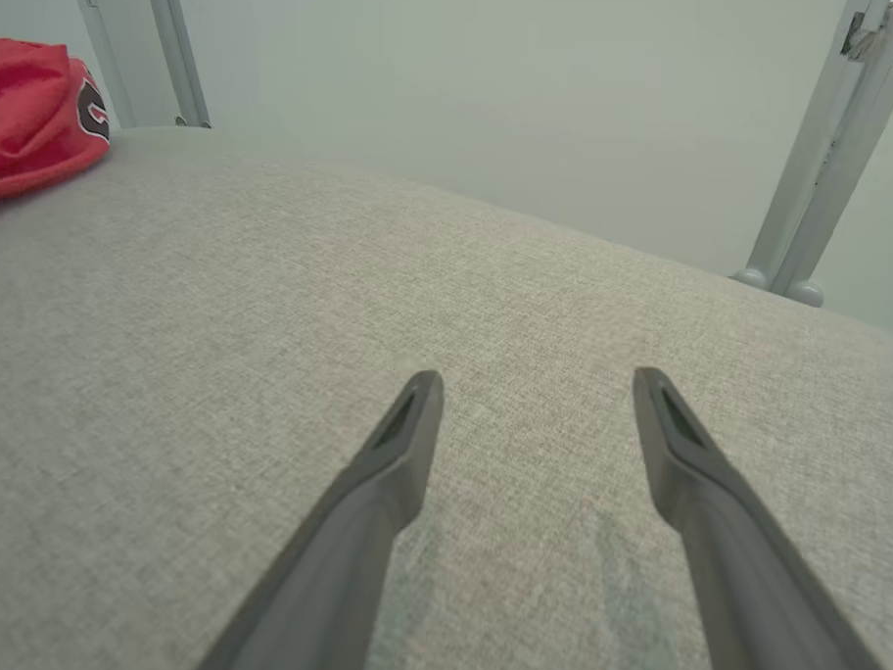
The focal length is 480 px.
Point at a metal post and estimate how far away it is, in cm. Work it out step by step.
Location: (833, 141)
Opposite edges: (801, 121), (872, 150)
Apparent size = √((872 − 801)² + (150 − 121)²) = 77 px
True size ≈ 6.5 cm
Depth = focal length × true size / apparent size = 480 × 6.5 / 77 = 40.5 cm
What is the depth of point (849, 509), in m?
0.128
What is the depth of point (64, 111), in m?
0.315
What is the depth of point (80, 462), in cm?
13.2
